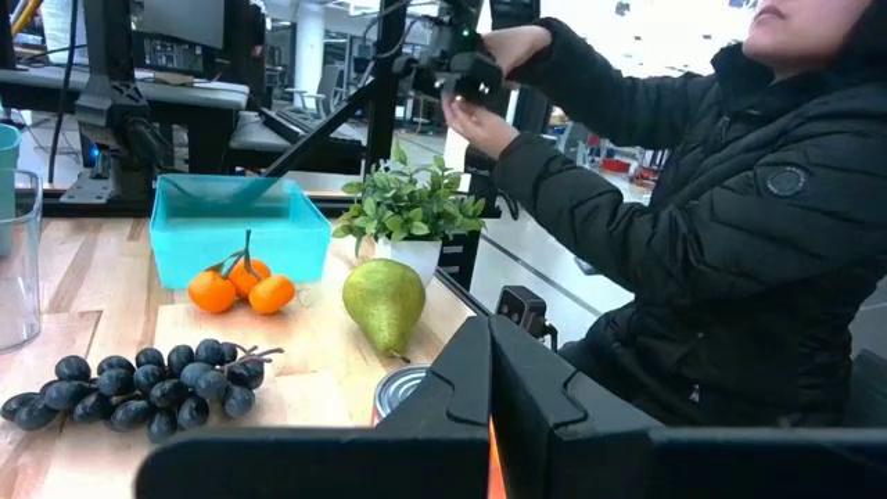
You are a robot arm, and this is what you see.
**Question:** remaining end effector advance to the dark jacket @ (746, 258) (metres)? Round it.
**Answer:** 0.29 metres

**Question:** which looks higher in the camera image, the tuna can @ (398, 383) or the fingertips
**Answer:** the fingertips

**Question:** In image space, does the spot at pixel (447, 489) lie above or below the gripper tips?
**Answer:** below

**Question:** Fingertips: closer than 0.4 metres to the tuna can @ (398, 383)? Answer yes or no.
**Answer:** yes

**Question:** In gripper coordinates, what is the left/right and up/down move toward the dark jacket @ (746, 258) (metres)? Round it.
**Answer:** right by 0.26 metres, down by 0.09 metres

